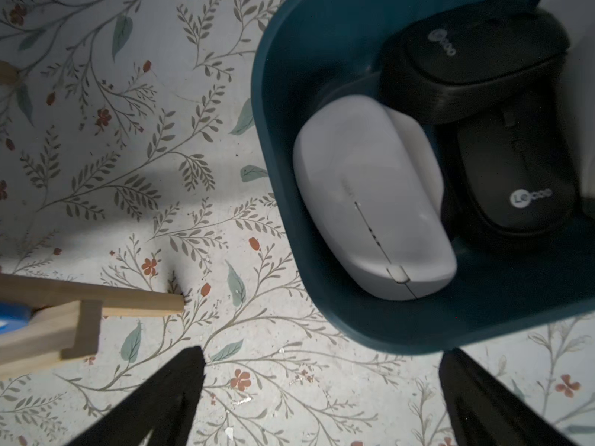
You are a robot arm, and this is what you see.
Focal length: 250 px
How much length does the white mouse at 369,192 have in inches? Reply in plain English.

4.2 inches or so.

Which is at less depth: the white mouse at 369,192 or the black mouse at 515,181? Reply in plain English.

That would be the white mouse.

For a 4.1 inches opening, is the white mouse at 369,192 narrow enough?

yes

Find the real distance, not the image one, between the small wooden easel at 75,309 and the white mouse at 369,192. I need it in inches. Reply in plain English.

About 5.3 inches, straight-line.

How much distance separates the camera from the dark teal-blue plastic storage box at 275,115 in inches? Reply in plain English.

I'd say 5.0 inches.

